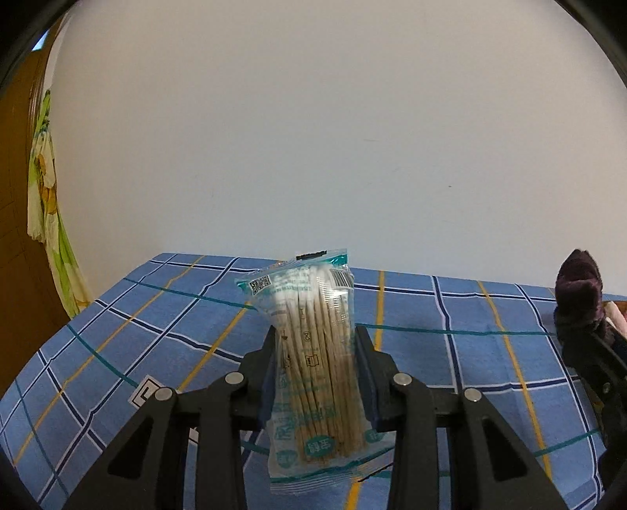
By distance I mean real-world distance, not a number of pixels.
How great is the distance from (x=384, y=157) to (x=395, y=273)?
173 millimetres

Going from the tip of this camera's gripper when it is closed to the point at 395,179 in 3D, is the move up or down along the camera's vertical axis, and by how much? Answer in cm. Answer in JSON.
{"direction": "up", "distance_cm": 15.5}

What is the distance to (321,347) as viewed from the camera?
0.115 metres

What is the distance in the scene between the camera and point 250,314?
27.4 cm

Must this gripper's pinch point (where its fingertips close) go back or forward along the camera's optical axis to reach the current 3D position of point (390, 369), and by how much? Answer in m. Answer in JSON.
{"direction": "back", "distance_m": 0.044}

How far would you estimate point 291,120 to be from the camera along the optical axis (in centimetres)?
29.1

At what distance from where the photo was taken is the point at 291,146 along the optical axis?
30.9cm

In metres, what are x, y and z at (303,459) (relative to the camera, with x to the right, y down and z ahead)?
(-0.005, 0.089, 0.086)

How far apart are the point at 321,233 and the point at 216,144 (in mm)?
225

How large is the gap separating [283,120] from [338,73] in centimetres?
10.4

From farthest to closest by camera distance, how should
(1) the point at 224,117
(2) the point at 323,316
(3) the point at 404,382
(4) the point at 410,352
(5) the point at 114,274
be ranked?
(5) the point at 114,274 → (1) the point at 224,117 → (4) the point at 410,352 → (2) the point at 323,316 → (3) the point at 404,382

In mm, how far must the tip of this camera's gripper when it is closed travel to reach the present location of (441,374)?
144

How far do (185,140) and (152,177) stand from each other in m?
0.119

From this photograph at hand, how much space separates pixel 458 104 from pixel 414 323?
29.4 centimetres

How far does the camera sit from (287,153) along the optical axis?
31.7 cm

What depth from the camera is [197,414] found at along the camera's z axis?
63 mm

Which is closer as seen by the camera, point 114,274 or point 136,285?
point 136,285

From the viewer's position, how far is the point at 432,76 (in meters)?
0.213

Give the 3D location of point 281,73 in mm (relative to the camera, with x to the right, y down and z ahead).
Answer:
(-47, -274, 256)

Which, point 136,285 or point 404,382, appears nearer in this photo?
point 404,382

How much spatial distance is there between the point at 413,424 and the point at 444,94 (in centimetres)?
35.2

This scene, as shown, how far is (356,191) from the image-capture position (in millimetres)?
322

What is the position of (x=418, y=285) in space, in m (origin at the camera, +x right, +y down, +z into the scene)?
(0.149, 0.024, 0.324)

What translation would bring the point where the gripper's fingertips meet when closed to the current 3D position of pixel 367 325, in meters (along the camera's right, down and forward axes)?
(0.057, 0.028, 0.125)

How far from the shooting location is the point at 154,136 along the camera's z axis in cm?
33.6

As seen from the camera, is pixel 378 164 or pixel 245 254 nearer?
pixel 378 164

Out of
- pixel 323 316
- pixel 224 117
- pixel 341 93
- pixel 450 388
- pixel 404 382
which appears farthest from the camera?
pixel 224 117
